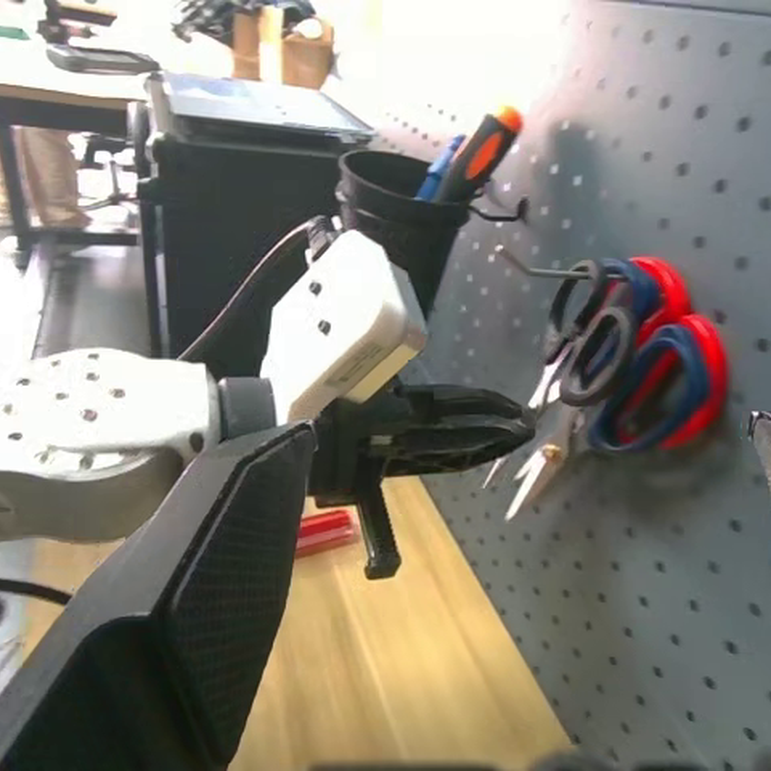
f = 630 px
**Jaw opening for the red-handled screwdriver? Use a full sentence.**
From the image, the width of the red-handled screwdriver is estimated at 0.022 m.

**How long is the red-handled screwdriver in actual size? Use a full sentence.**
Taking its longest dimension, the red-handled screwdriver measures about 0.063 m.

